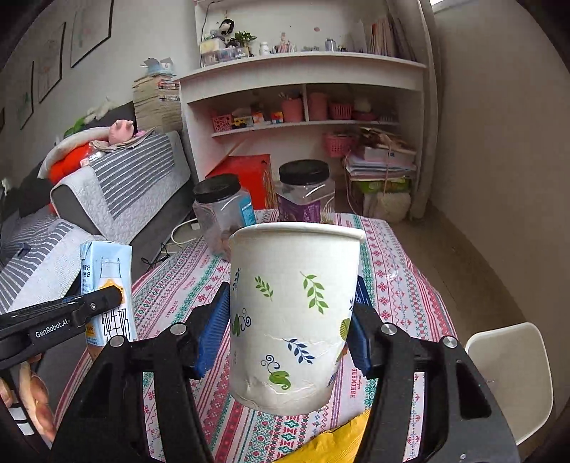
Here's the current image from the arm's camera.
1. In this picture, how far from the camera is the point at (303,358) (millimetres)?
Depth: 77 millimetres.
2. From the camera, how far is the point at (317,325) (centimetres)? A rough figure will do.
Looks like 8 centimetres.
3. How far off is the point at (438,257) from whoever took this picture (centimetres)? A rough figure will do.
Estimated at 72 centimetres.
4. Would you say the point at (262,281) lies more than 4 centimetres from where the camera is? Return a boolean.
true
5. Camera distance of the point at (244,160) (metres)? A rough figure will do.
Approximately 1.07 metres.
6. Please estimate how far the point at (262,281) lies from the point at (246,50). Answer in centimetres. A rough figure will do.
Best guess: 121 centimetres.
